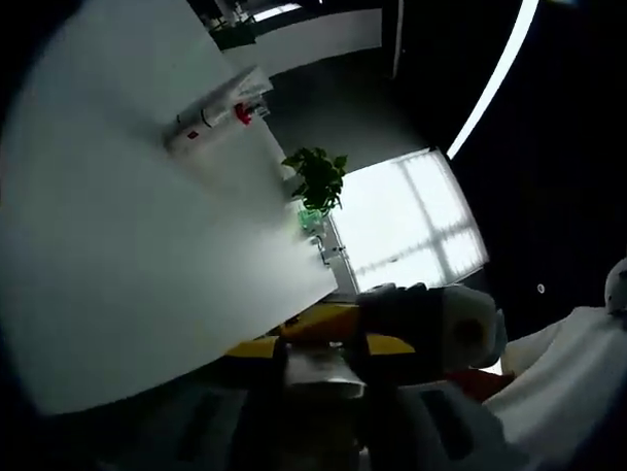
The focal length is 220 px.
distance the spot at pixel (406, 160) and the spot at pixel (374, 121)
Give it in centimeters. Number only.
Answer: 72.5
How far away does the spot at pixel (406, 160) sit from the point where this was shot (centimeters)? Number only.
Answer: 259.0
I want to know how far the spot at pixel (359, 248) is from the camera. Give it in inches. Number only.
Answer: 99.4
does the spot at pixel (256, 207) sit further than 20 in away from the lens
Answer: Yes.
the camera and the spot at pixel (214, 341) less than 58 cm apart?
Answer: Yes.
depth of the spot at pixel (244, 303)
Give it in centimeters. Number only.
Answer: 36.6
